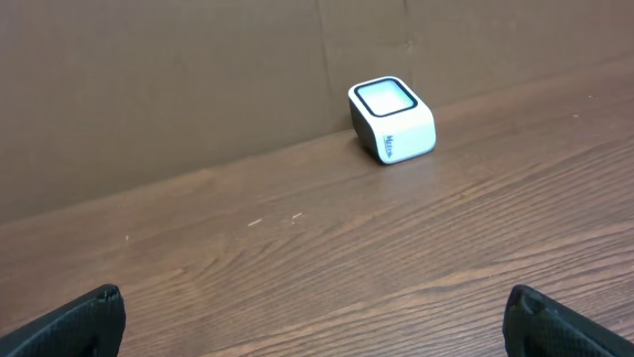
Operator: Which has the larger depth value, the point at x=335, y=76 or the point at x=490, y=152?
Robot: the point at x=335, y=76
Operator: What's the as-the-crow-flies distance from the point at x=490, y=152 to the point at x=335, y=76?
Robot: 27.1 centimeters
Operator: Tell which is farther away: the point at x=352, y=46 or the point at x=453, y=303.
Robot: the point at x=352, y=46
